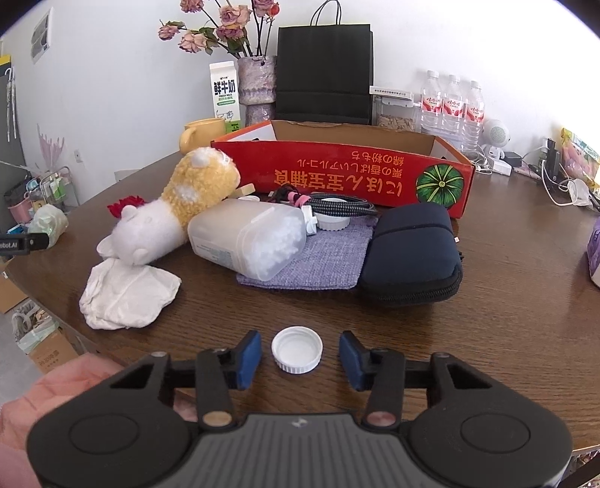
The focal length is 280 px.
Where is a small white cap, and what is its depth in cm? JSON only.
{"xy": [296, 348], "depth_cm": 16.1}
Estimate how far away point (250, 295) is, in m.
0.209
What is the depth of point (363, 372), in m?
0.096
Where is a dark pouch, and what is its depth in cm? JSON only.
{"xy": [413, 265], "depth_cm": 17.2}
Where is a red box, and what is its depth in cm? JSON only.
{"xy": [390, 168], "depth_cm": 28.6}
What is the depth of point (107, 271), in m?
0.215
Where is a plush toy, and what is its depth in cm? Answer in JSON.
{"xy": [149, 231], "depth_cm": 21.0}
